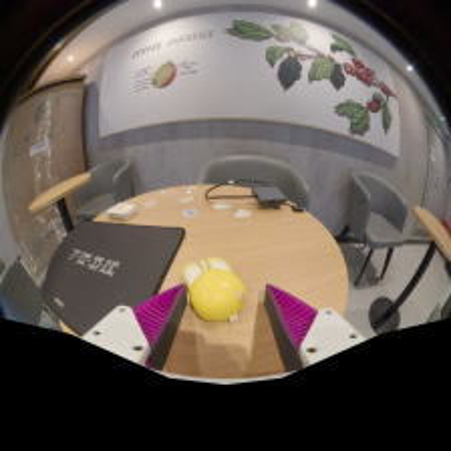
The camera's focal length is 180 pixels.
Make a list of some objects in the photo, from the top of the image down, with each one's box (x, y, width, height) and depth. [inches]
gray chair: [199, 155, 111, 54], 43.4 in
gray chair: [74, 157, 61, 62], 58.8 in
round wooden table: [127, 185, 221, 194], 11.0 in
black laptop: [42, 221, 143, 115], 8.5 in
yellow round toy: [181, 258, 65, 64], 6.5 in

